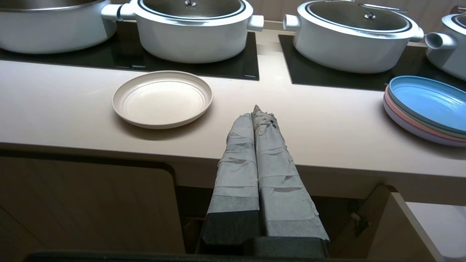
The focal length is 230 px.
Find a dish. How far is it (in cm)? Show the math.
Position in the image: (162, 99)
Edges: (112, 106), (212, 94)
Apparent span = √((212 − 112)² + (106 − 94)²) = 101 px
Physical span ≈ 19.3 cm
Distance from the camera = focal length × physical span / apparent span = 230 × 19.3 / 101 = 44.0 cm
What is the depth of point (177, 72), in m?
0.54
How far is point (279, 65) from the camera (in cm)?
65.2
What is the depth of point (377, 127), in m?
0.48
